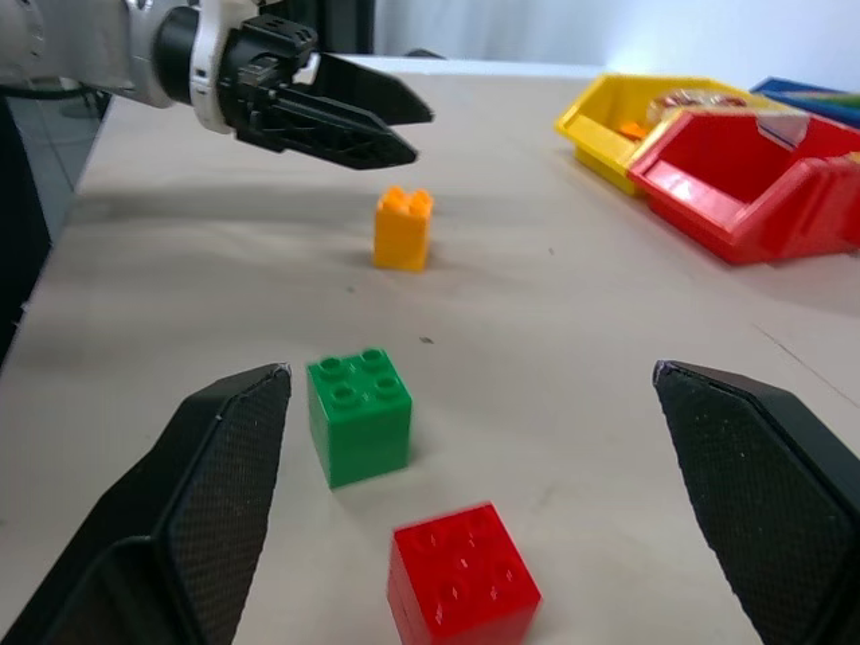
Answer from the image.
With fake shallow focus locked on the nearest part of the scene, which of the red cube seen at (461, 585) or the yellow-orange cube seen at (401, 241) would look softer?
the yellow-orange cube
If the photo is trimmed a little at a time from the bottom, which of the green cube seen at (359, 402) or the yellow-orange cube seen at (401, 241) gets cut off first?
the green cube
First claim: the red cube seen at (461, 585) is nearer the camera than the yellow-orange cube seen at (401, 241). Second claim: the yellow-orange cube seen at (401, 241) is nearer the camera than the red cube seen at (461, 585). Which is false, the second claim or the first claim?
the second claim
